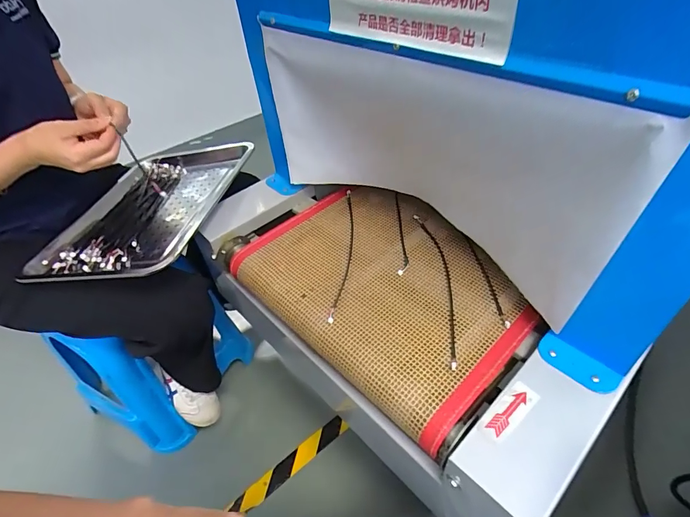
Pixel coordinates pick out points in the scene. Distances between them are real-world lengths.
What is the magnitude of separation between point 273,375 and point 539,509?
0.867 m

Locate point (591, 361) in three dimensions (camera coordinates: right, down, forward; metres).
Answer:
(0.261, 0.109, 0.411)

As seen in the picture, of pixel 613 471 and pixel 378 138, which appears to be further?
pixel 613 471

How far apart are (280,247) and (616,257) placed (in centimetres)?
43.1

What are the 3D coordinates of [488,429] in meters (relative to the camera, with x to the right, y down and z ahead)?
(0.138, 0.164, 0.373)

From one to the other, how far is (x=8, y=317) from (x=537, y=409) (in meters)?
0.835

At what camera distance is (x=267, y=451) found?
0.970 metres

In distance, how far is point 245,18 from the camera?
0.618 meters

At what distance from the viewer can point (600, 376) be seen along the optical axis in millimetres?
400

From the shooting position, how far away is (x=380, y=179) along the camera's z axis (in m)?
0.599

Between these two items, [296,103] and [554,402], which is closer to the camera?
[554,402]

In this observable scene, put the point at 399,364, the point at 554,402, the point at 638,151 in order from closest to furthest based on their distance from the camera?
the point at 638,151, the point at 554,402, the point at 399,364

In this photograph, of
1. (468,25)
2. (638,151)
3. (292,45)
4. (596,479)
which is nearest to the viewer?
(638,151)

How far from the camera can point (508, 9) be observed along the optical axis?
1.003ft

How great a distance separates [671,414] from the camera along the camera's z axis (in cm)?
82.3

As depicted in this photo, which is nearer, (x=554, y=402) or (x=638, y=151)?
(x=638, y=151)

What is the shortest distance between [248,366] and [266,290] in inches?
25.47

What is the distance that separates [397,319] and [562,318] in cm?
18.4

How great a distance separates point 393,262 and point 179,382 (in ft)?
2.091

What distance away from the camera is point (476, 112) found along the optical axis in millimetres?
405

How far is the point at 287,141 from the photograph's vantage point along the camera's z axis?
707 millimetres

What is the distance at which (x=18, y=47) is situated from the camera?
67.0 centimetres

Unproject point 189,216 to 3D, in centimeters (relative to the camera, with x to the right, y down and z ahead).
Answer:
(-27.4, -7.4, 68.4)
